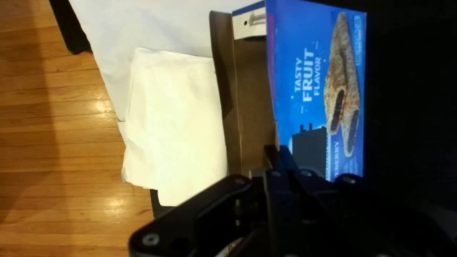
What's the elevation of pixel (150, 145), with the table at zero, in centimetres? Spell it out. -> Four centimetres
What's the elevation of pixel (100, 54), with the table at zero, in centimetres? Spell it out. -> Two centimetres
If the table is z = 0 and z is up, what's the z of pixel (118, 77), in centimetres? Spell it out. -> Two centimetres
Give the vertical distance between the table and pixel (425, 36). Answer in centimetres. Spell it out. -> Zero centimetres
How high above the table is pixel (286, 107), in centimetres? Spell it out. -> Fifteen centimetres
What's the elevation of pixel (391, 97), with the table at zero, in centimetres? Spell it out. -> Zero centimetres
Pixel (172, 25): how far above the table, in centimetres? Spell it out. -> Three centimetres
